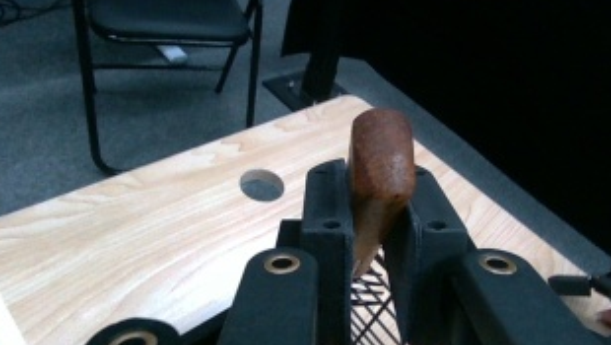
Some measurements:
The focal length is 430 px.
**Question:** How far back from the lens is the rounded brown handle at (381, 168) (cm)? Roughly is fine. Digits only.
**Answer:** 8

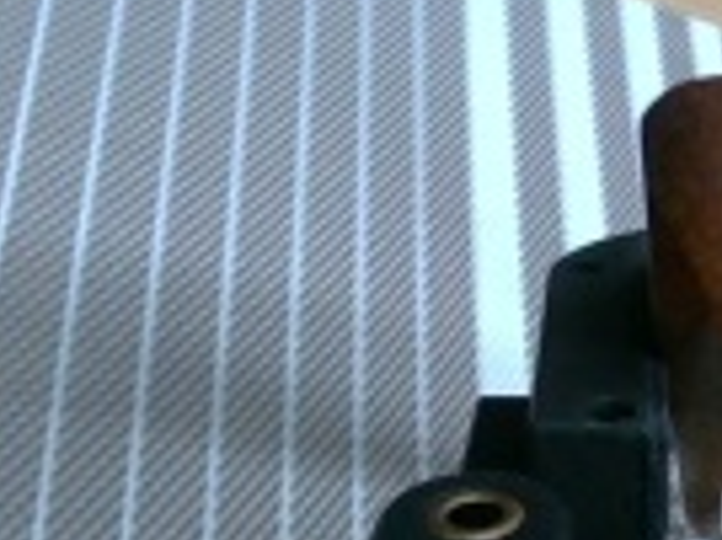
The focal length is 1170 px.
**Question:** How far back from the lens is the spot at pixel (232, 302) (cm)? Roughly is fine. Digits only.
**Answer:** 22

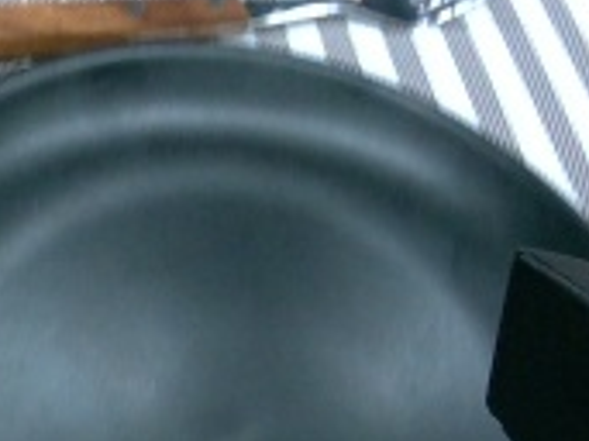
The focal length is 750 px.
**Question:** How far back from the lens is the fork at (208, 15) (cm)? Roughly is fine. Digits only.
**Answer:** 24

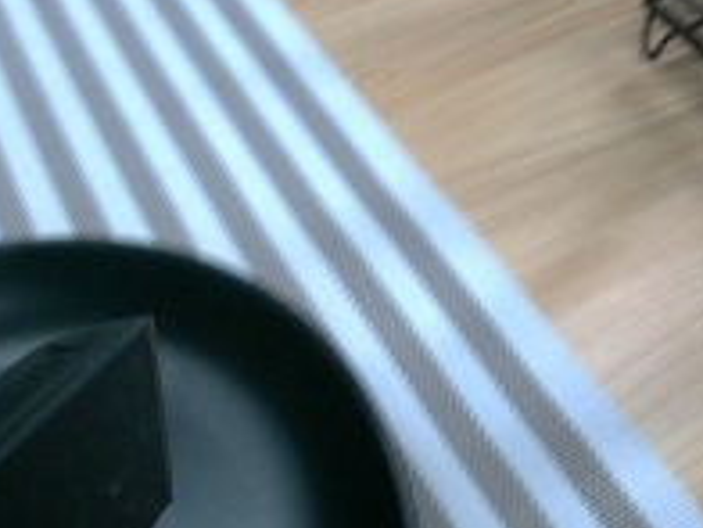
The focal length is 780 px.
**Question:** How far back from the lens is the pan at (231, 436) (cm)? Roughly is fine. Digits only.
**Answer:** 22

